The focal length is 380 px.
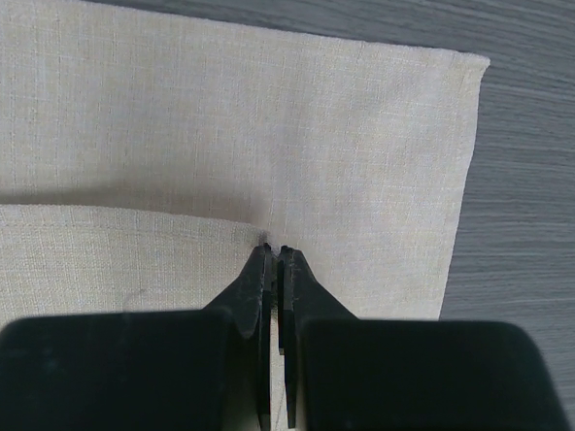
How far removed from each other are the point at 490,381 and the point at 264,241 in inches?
5.73

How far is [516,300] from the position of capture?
24.4 cm

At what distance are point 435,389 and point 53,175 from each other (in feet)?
0.545

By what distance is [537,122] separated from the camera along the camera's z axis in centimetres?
21.3

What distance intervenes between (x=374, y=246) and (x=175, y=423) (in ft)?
0.602

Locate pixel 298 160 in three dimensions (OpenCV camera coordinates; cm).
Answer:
(0.5, -2.6, 18.1)

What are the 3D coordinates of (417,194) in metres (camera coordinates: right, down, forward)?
(0.069, -0.011, 0.203)

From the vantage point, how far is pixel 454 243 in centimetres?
21.9

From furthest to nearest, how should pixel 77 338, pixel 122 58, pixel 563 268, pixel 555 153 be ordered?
1. pixel 563 268
2. pixel 555 153
3. pixel 122 58
4. pixel 77 338

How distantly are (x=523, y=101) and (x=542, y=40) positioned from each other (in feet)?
0.107

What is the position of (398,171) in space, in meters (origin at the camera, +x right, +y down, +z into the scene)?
(0.058, -0.023, 0.197)

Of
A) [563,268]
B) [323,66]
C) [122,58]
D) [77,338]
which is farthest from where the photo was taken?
[563,268]

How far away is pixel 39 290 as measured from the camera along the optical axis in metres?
0.161

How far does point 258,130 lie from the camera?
17.2 cm

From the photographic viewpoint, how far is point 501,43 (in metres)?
0.195

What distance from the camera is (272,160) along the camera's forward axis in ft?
0.583

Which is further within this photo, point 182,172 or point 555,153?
point 555,153

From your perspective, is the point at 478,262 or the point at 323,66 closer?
the point at 323,66

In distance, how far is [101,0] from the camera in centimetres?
14.4

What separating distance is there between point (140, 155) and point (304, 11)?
0.095 m

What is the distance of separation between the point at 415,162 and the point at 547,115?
3.48 inches

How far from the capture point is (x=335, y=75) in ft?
0.576
